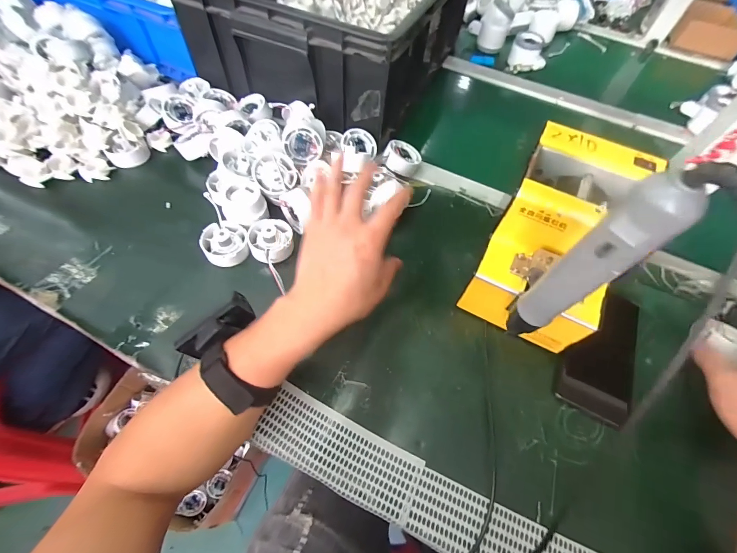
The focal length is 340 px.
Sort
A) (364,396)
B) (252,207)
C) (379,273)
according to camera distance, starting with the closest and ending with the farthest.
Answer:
(379,273)
(364,396)
(252,207)

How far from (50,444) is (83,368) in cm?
16.3

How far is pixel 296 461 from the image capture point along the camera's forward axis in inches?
12.37

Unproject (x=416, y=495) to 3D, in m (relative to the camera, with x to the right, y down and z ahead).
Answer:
(0.044, 0.198, 0.306)

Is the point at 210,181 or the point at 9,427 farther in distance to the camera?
the point at 9,427

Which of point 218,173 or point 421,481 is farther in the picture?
point 218,173

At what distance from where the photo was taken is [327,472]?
31.5cm

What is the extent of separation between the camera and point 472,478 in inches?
12.39

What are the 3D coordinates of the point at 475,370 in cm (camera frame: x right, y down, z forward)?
(11.8, 10.4, 37.3)

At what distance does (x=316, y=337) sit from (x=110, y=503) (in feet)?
0.670

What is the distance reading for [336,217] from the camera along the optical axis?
1.020 feet

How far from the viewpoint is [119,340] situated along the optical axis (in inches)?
14.52

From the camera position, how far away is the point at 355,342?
1.326ft

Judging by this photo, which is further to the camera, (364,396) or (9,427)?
(9,427)

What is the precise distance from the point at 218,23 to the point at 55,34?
0.307 metres

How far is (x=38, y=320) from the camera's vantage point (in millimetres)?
618

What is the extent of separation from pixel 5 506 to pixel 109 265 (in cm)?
89.1

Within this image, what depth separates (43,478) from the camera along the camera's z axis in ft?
2.538

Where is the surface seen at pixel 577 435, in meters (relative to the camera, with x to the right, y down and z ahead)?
(0.212, 0.161, 0.343)

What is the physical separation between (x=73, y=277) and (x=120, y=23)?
450mm

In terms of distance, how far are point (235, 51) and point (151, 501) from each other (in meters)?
0.559

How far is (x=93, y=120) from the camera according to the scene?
0.487 meters

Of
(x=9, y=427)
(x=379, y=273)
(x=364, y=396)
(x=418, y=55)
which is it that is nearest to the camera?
(x=379, y=273)
